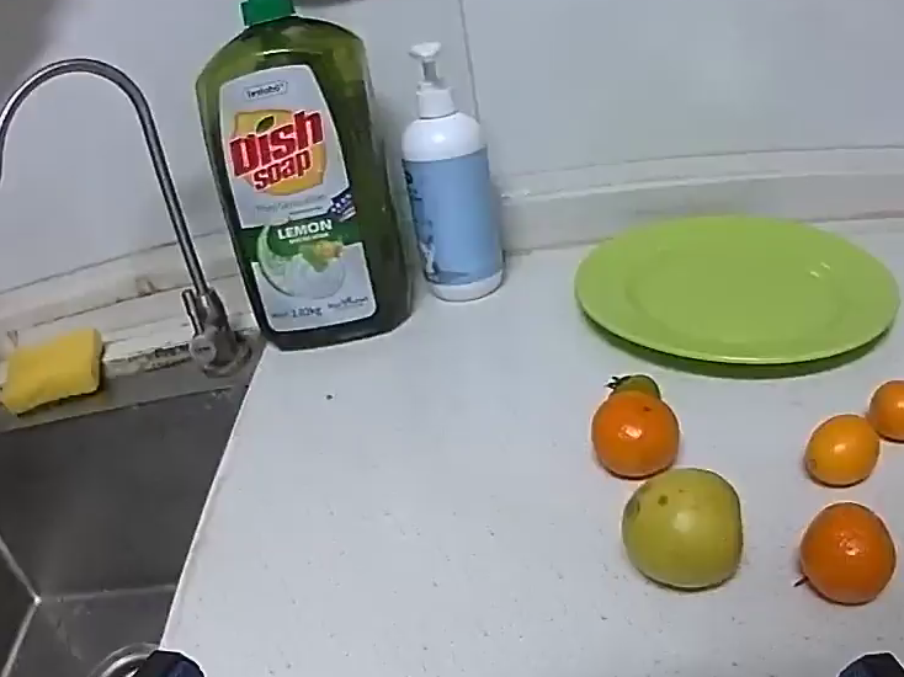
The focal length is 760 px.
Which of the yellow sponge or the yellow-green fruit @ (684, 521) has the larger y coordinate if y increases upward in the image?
the yellow sponge
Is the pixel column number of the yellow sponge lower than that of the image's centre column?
yes
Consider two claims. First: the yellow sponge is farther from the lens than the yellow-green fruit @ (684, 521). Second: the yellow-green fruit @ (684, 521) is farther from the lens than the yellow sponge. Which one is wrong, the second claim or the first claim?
the second claim
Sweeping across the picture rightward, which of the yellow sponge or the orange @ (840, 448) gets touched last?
the orange
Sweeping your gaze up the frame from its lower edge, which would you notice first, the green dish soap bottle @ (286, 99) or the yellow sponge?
the yellow sponge
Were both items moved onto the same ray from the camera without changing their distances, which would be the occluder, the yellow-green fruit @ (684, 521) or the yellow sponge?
the yellow-green fruit
